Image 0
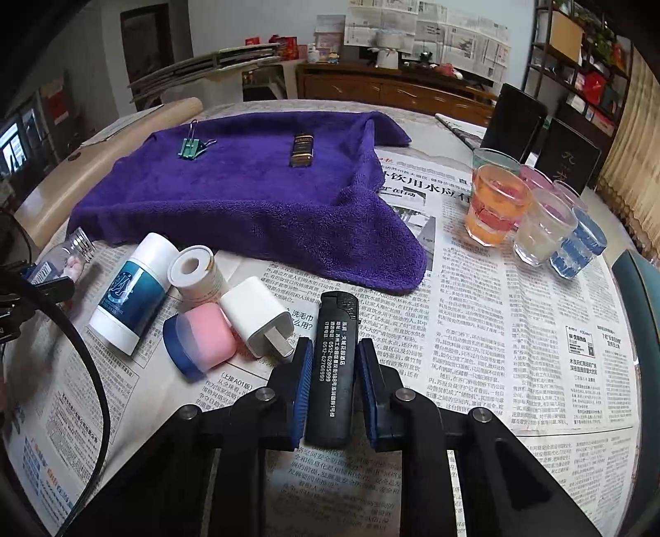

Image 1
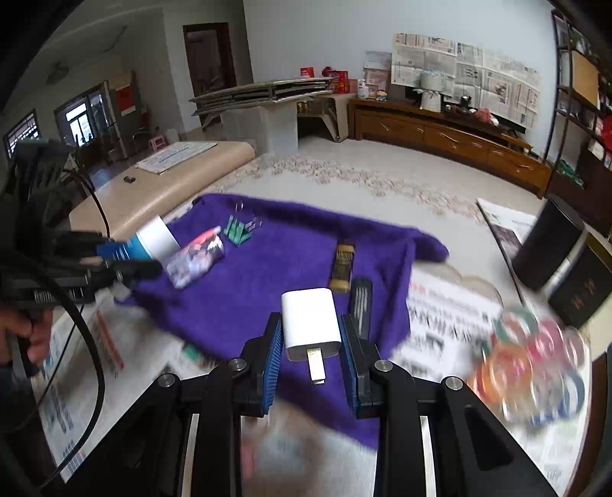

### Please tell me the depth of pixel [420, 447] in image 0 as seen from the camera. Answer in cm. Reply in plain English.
Depth: 5.3 cm.

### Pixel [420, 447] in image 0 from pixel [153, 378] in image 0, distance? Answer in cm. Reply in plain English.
They're about 14.1 cm apart.

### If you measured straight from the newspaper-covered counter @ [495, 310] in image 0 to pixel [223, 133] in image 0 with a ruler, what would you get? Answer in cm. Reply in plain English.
That's roughly 37.5 cm.

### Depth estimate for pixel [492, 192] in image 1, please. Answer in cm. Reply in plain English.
Estimated at 121.2 cm.

